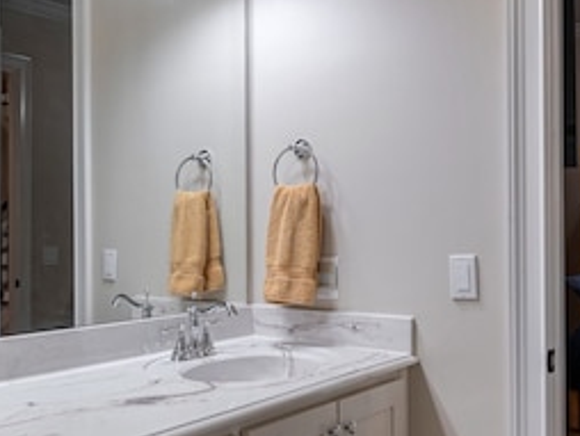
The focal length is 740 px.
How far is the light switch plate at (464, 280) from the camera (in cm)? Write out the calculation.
Opposite edges: (463, 253), (465, 301)
Physical size ~ 11.7 cm
Apparent size = sqrt((465 - 463)**2 + (301 - 253)**2) = 48 px
Distance from the camera = focal length * physical size / apparent size = 740 * 11.7 / 48 = 180.4 cm
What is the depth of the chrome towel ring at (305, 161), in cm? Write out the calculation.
Opposite edges: (272, 166), (320, 166)
Physical size ~ 13.7 cm
Apparent size = 320 - 272 = 48 px
Distance from the camera = focal length * physical size / apparent size = 740 * 13.7 / 48 = 211.2 cm
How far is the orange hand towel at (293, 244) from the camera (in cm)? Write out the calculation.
Opposite edges: (298, 182), (290, 306)
Physical size ~ 34.6 cm
Apparent size = sqrt((298 - 290)**2 + (306 - 182)**2) = 124 px
Distance from the camera = focal length * physical size / apparent size = 740 * 34.6 / 124 = 206.5 cm
